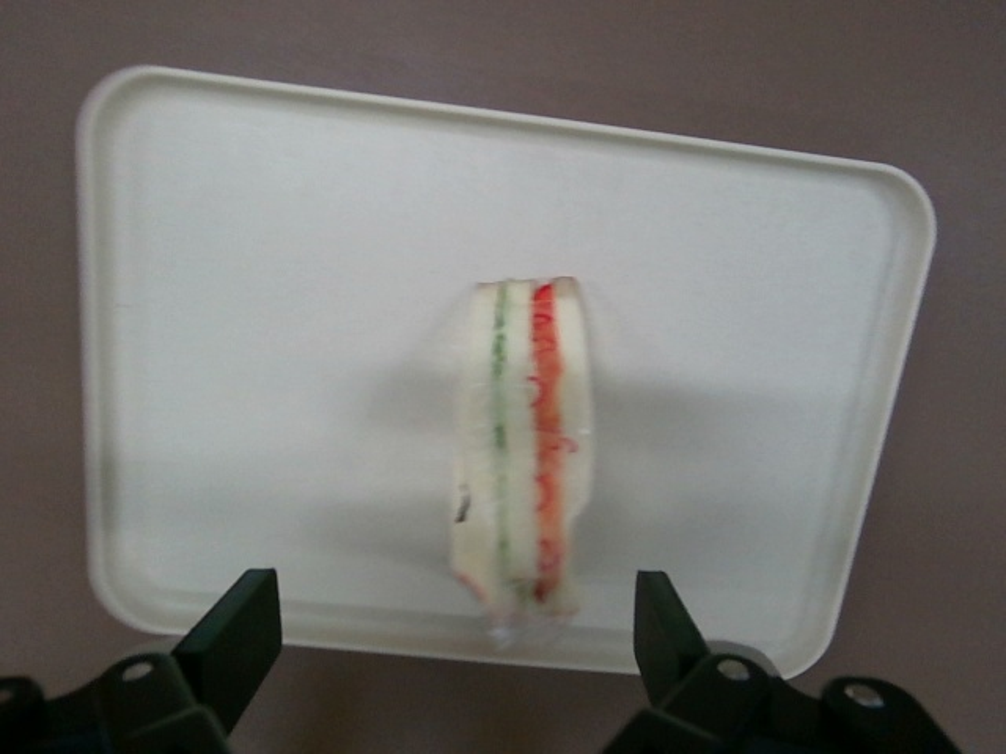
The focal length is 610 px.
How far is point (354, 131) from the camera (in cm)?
26.7
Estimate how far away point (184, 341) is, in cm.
28.5
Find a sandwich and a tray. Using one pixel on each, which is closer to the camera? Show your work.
Sandwich: at (525, 446), depth ≈ 22.7 cm
Tray: at (238, 314), depth ≈ 28.3 cm
Depths: 22.7 < 28.3
Closer: sandwich
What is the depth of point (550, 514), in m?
0.22
